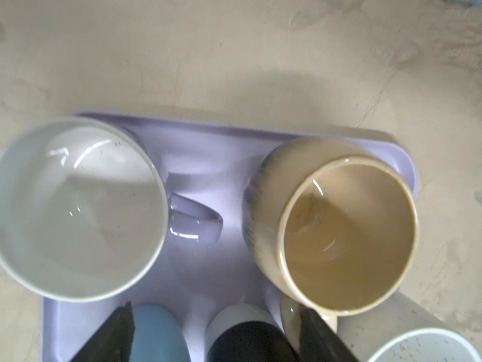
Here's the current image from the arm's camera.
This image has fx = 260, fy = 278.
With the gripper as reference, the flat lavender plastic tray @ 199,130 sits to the left.
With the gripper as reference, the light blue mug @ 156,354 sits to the left.
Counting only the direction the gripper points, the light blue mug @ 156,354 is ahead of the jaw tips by 4.1 centimetres.
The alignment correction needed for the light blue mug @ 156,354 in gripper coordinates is 3.6 centimetres left and 8.3 centimetres down.
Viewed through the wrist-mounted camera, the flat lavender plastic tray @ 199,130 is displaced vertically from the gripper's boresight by 2.1 centimetres up.
